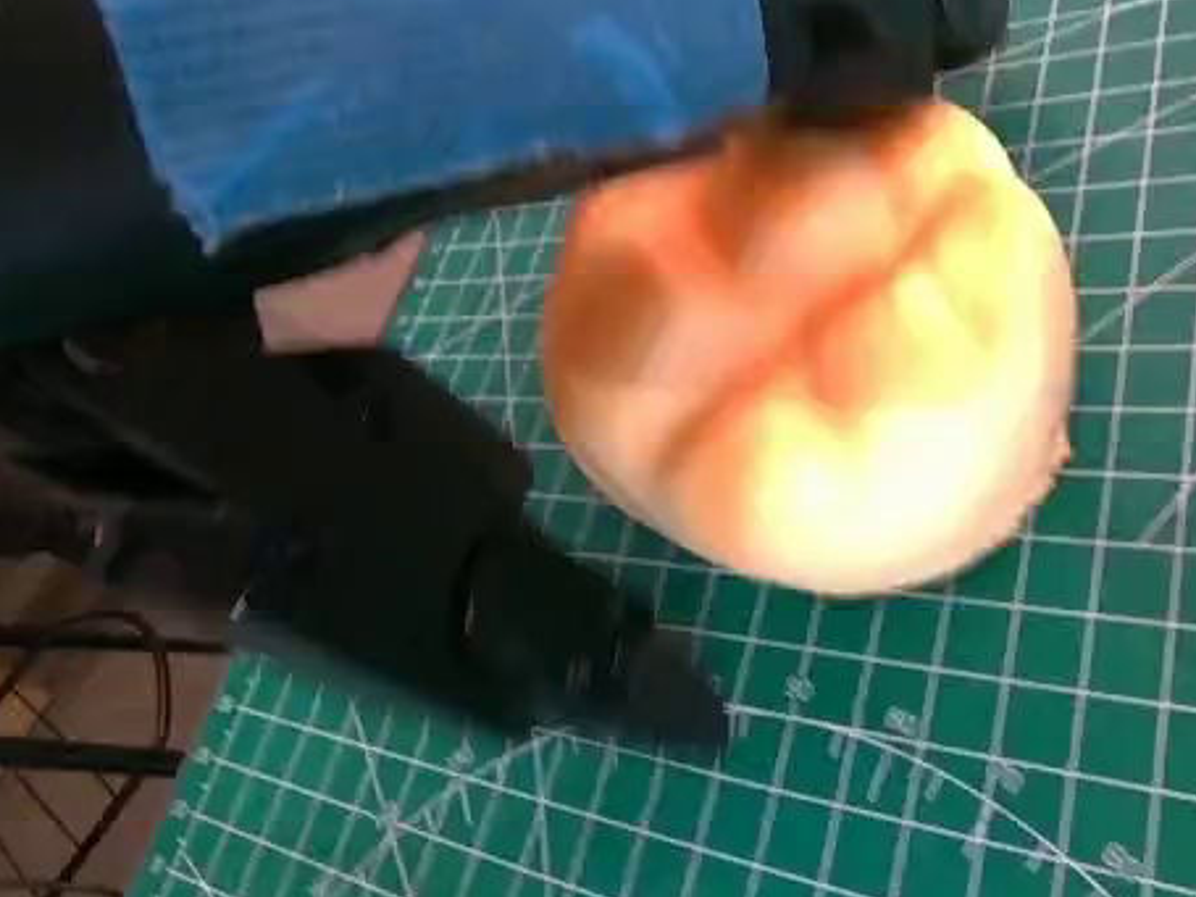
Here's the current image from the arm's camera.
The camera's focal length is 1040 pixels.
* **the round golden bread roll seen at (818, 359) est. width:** 7.1 centimeters
